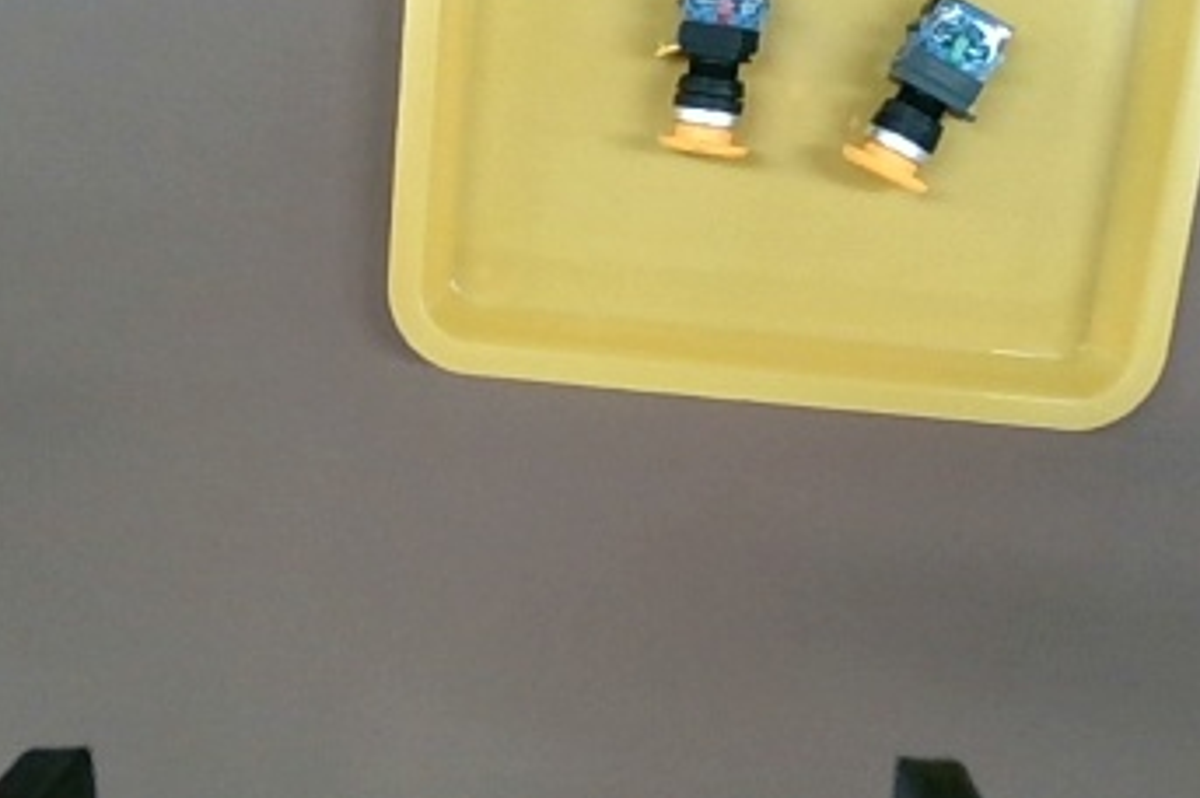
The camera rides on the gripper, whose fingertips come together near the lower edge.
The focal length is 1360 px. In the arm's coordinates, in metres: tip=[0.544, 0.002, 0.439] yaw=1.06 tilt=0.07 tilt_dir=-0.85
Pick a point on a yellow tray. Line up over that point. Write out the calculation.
Yellow tray: at (568, 253)
Spot straight below the gripper: (587, 245)
Offset right in the picture ≈ -0.009 m
Offset up in the picture ≈ -0.004 m
Picture right, in the arm's axes = (cos(yaw), sin(yaw)) = (cos(1.06), sin(1.06)) = (0.489, 0.872)
Picture up, in the arm's axes = (-sin(yaw), cos(yaw)) = (-0.872, 0.489)
Move = offset right * picture right + offset up * picture up = -0.009 * (0.489, 0.872) + (-0.004) * (-0.872, 0.489) = (-0.001, -0.010) m
New position = tip + move = (0.544, 0.002) + (-0.001, -0.010) = (0.543, -0.008) m
Distance to move = sqrt((-0.001)^2 + (-0.010)^2) = 0.010 m
Lined up already (within 0.02 m)? 0.010 < 0.02, so yes
